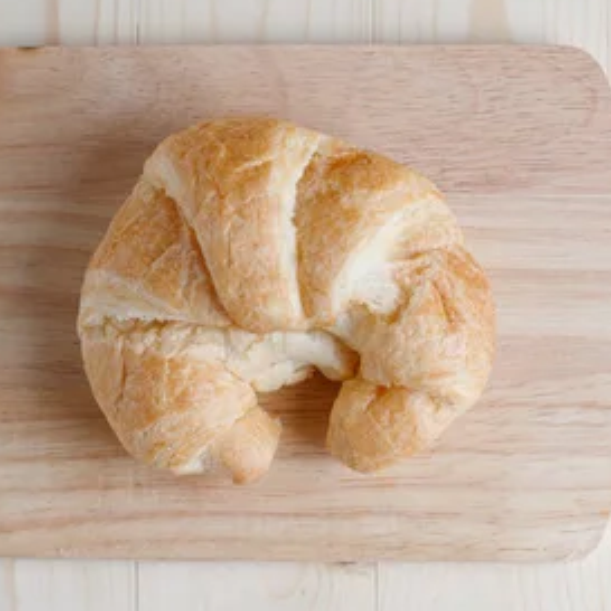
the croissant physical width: 5.1 inches
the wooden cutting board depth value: 24.3 inches
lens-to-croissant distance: 22.3 inches
